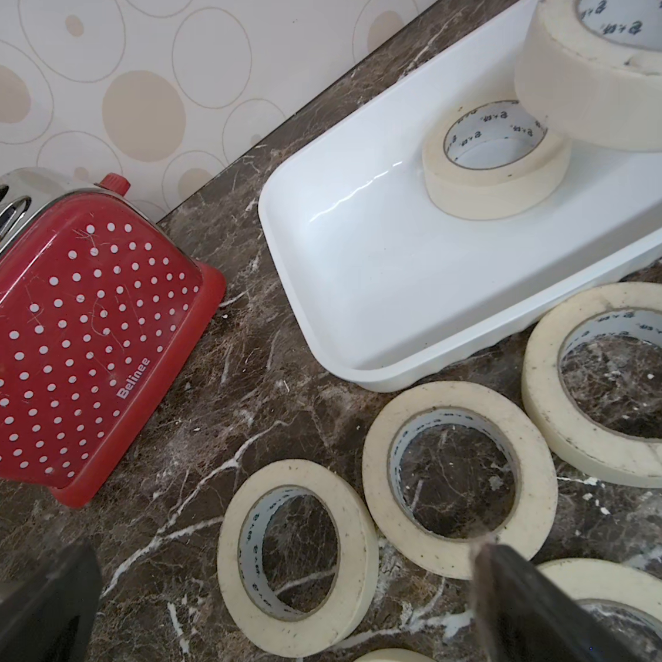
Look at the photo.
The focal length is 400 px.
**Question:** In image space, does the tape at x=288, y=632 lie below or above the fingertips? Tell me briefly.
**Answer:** In the image, the tape at x=288, y=632 is below the fingertips.

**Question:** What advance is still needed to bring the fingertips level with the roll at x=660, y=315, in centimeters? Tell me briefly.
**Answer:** Roughly 16.1 centimetres.

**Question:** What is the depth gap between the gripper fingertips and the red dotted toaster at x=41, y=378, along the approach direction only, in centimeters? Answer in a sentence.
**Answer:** I'd say 21.6 centimetres.

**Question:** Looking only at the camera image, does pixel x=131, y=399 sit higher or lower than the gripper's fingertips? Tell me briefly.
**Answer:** Pixel x=131, y=399 is higher in the camera image.

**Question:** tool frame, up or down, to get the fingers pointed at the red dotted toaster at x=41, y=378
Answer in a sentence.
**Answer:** In the gripper's frame, the vertical direction toward the red dotted toaster at x=41, y=378 is down.

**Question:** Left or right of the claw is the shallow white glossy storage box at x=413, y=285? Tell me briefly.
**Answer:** Right for the shallow white glossy storage box at x=413, y=285.

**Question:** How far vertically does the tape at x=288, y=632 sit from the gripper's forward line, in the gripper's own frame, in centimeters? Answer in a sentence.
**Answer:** Offset is 18.7 centimetres down.

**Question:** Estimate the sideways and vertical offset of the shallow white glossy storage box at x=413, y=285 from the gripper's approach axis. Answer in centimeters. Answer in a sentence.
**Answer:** The alignment correction needed for the shallow white glossy storage box at x=413, y=285 in the tool frame is 11.6 centimetres to the right and 3.3 centimetres down.

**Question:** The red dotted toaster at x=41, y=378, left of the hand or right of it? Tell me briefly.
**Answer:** Left, as far as I can tell.

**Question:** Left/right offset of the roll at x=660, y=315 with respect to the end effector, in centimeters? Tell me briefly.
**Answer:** 23.1 centimetres to the right, approximately.

